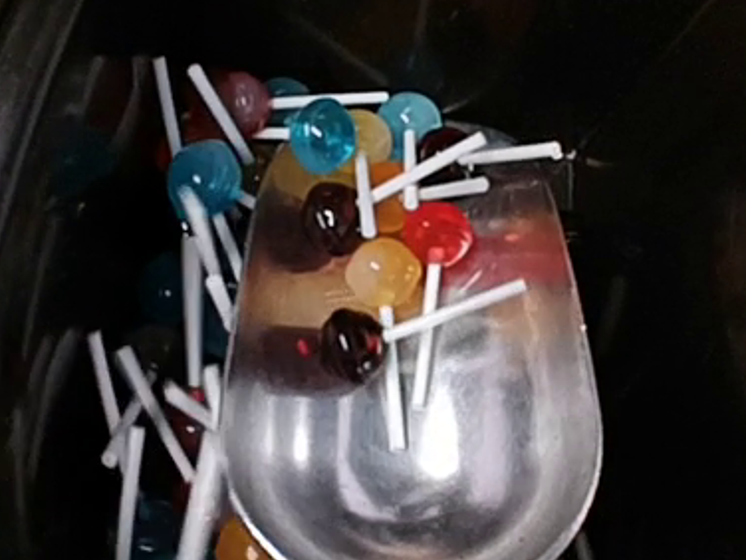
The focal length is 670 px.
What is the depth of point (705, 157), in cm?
11.6
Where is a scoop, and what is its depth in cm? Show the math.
Pixel: (415, 537)
Opposite edges: (227, 452), (597, 472)
Span in pixels = √((597 − 227)² + (472 − 452)²) = 371 px
Physical span ≈ 6.2 cm
Depth = focal length × physical span ÷ span in pixels = 670 × 6.2 ÷ 371 = 11.2 cm
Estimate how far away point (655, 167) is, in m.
0.133
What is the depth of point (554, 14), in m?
0.125
